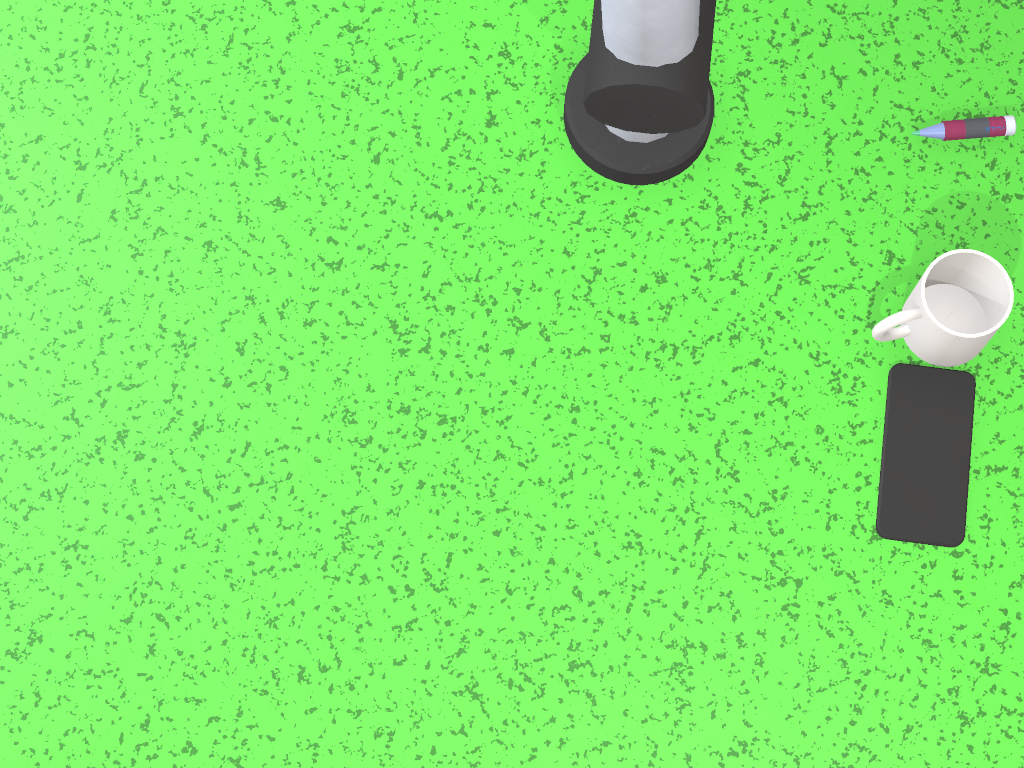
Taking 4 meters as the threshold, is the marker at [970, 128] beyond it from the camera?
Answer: no
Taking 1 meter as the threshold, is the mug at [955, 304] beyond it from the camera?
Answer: yes
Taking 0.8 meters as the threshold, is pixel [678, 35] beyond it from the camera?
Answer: yes
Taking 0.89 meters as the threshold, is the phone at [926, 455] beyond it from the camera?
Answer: yes
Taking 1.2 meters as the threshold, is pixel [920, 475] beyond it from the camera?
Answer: yes
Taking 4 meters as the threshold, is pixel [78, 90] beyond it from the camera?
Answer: no
